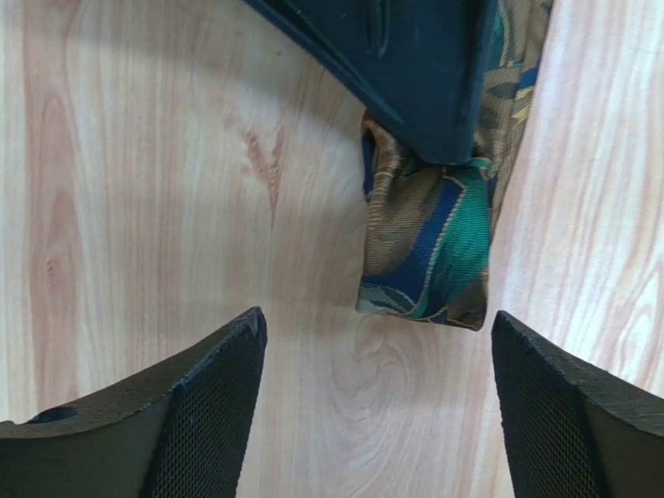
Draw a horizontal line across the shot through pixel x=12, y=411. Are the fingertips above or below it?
The fingertips appear above pixel x=12, y=411 in the shot.
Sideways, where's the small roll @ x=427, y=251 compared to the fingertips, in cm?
Around 1.3 centimeters to the right.
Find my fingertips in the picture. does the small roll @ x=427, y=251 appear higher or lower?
The small roll @ x=427, y=251 is higher in the picture.
